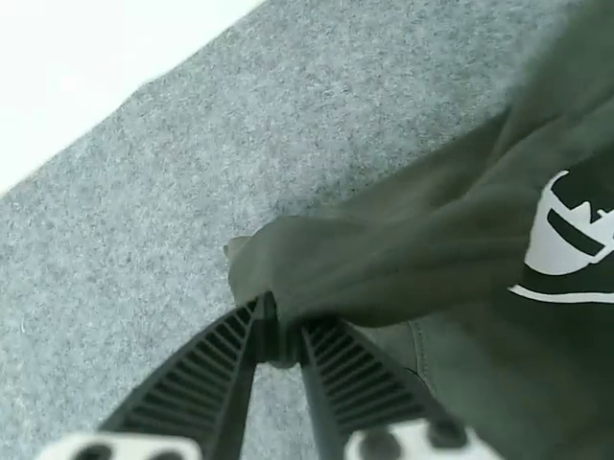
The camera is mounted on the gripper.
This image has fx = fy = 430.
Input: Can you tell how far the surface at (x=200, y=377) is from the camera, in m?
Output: approximately 0.095 meters
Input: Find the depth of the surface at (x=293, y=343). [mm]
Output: approximately 122 millimeters
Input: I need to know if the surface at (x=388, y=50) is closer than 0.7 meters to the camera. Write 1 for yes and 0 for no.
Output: 1
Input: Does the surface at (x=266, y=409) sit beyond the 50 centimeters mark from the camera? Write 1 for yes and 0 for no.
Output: 0
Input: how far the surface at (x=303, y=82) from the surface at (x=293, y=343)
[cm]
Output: approximately 22.3 centimeters
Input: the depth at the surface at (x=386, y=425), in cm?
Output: approximately 8.1 centimeters
